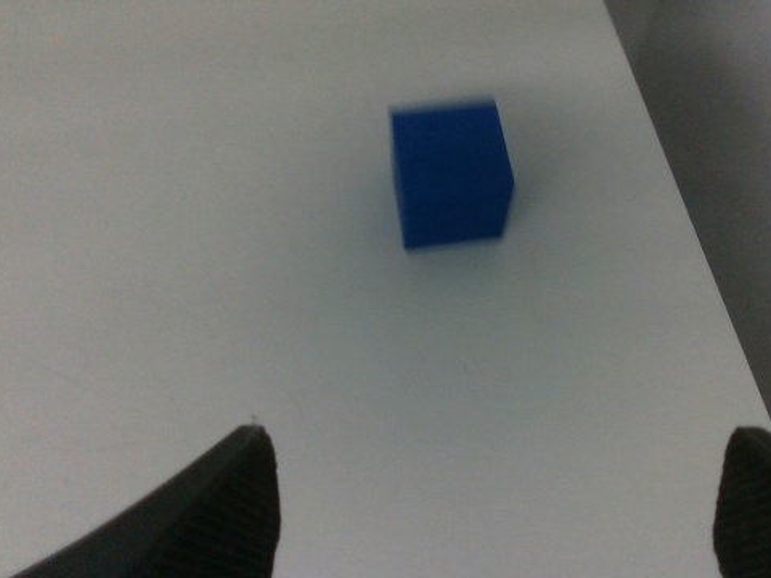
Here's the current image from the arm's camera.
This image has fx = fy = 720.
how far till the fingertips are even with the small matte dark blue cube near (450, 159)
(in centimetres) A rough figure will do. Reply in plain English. The small matte dark blue cube near (450, 159) lies ahead of the gripper tips, along the gripper axis, by 22 centimetres.
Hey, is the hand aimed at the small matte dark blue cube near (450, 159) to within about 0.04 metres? Yes
